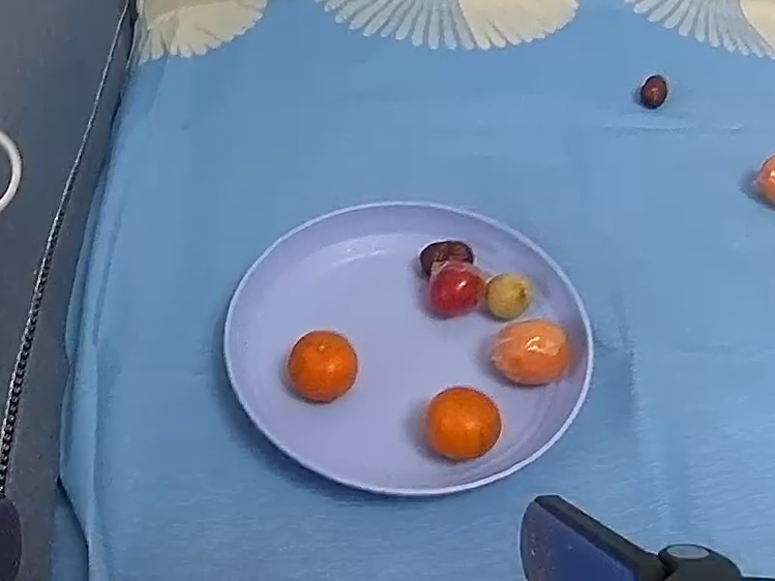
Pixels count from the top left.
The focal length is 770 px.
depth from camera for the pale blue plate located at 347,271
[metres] Close to 0.455 m.
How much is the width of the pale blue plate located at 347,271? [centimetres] Something like 19.6 cm.
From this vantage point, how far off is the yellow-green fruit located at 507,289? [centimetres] Depth: 41.7 cm.
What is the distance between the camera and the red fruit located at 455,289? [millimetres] That's 421 mm.
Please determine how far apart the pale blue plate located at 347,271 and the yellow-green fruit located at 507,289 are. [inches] About 3.8 in, straight-line.
